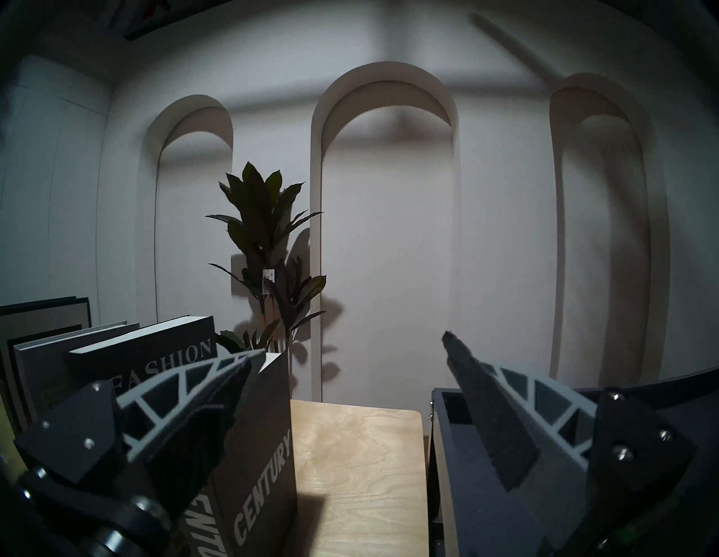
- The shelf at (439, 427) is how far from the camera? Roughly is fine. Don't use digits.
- Thirty centimetres.
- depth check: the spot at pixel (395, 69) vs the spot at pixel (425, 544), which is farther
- The spot at pixel (395, 69).
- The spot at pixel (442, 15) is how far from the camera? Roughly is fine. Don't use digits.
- One hundred thirty centimetres.
